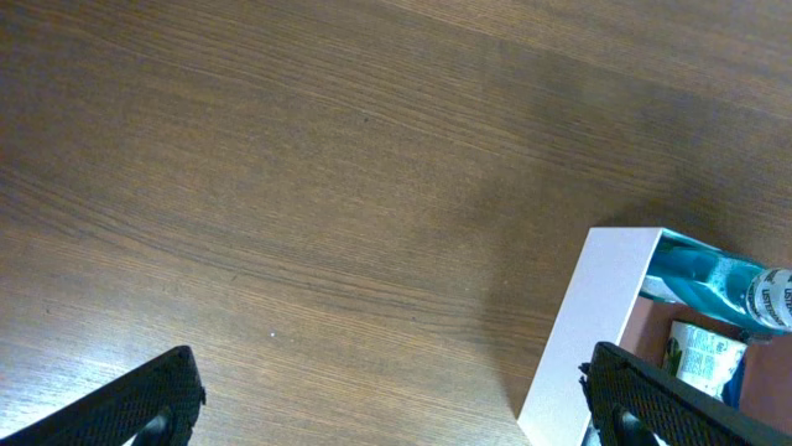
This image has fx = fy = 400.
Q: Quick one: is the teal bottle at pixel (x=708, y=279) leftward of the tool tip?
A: no
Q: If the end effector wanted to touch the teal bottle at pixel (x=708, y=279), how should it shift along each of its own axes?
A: right: 18.2 centimetres, down: 5.9 centimetres, forward: 12.4 centimetres
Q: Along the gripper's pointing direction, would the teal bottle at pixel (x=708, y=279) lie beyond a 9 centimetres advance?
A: yes
